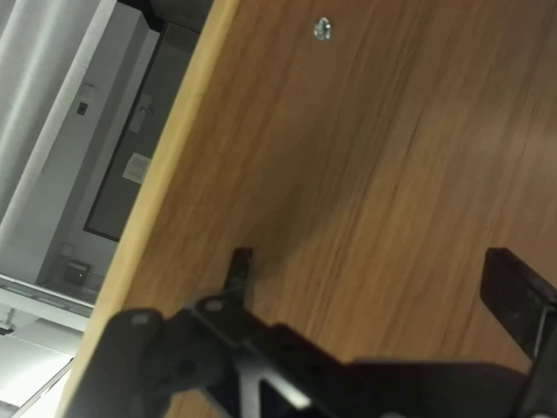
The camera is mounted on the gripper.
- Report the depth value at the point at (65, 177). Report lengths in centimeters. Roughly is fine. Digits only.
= 332
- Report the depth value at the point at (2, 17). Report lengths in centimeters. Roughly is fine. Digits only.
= 270
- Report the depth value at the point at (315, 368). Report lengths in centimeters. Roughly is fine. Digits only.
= 9
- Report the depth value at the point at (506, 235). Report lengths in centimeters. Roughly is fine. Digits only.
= 25
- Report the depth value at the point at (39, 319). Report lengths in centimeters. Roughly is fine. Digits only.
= 265
